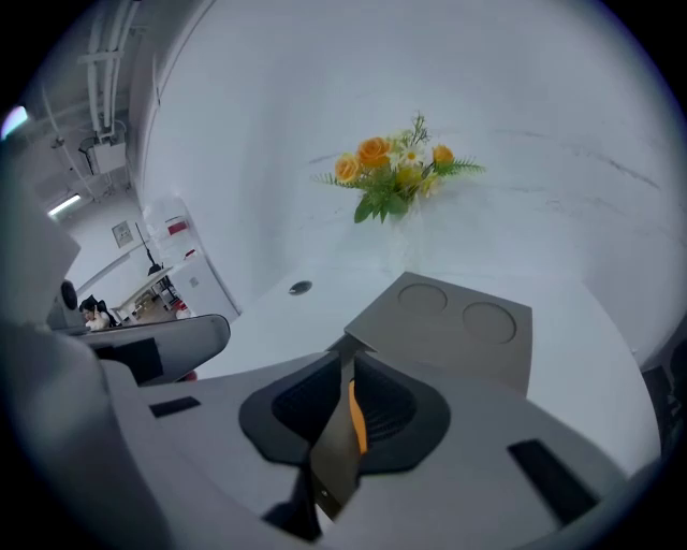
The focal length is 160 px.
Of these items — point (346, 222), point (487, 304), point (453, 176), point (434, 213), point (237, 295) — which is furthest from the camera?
point (237, 295)

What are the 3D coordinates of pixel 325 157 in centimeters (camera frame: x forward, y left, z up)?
(32.8, 4.8, 26.9)

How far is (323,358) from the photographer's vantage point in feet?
0.308

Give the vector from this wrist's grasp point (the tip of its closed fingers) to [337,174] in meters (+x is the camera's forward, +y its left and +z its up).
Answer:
(0.088, 0.005, 0.183)

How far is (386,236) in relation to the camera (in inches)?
14.76

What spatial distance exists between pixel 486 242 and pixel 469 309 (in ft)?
0.608

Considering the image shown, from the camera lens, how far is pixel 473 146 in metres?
0.201

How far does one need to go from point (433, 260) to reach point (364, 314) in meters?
0.230

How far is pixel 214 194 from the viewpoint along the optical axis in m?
0.575

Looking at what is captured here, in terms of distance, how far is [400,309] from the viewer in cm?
23.5

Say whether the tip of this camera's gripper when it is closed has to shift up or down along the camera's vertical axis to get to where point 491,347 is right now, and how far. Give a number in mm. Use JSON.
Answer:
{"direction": "down", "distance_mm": 35}

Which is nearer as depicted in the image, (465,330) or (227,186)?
(465,330)

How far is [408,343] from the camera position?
18.5cm

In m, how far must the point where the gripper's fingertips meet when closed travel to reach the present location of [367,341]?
0.106

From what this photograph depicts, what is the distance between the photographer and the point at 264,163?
39.8cm

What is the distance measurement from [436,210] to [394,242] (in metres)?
0.116

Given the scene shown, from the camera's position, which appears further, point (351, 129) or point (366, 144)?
point (351, 129)

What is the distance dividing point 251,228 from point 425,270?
0.623 m

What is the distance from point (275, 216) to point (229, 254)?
49.6 centimetres

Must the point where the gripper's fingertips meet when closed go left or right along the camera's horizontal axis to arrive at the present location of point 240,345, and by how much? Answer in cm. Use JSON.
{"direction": "left", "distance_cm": 22.1}

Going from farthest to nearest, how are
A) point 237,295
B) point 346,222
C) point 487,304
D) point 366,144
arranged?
1. point 237,295
2. point 346,222
3. point 487,304
4. point 366,144

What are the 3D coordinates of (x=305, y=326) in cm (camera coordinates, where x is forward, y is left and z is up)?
(31.9, 8.5, -10.9)

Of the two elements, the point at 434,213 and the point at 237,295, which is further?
the point at 237,295

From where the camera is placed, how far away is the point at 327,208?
40.1 centimetres

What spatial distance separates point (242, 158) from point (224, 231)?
40.2cm

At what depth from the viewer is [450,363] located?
148mm

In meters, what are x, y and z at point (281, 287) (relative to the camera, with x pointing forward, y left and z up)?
(0.466, 0.194, -0.042)
